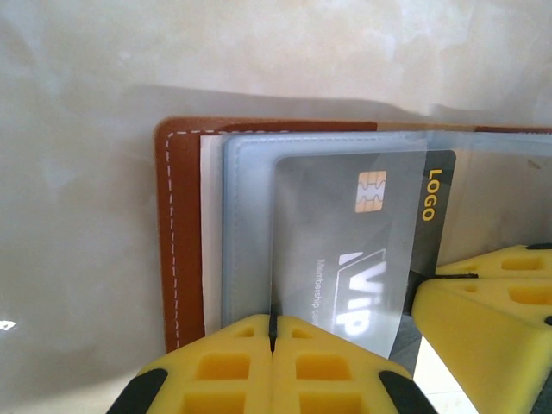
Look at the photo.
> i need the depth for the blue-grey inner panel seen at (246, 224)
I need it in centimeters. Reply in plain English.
I'd estimate 8.1cm.
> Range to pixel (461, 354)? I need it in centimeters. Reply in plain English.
Estimated at 9.1cm.
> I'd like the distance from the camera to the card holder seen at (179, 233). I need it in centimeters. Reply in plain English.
Somewhere near 7.9cm.
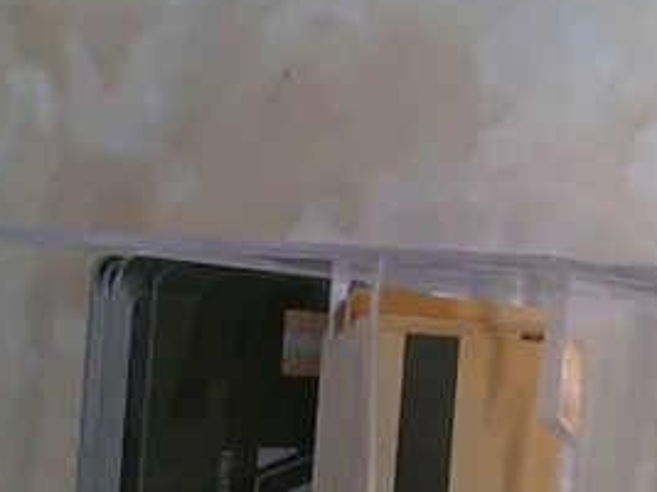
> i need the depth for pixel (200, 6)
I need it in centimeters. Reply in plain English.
I'd estimate 22.9cm.
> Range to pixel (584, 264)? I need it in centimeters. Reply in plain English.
Estimated at 18.3cm.
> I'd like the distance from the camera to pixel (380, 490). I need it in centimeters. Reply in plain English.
Somewhere near 14.1cm.
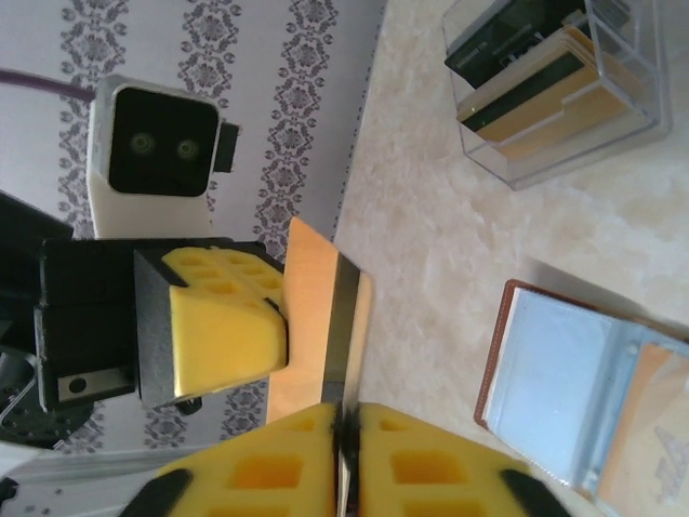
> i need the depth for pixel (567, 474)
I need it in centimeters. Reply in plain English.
I'd estimate 22.8cm.
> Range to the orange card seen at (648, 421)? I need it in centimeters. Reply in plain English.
Estimated at 19.5cm.
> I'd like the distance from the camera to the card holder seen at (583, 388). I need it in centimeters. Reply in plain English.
Somewhere near 22.6cm.
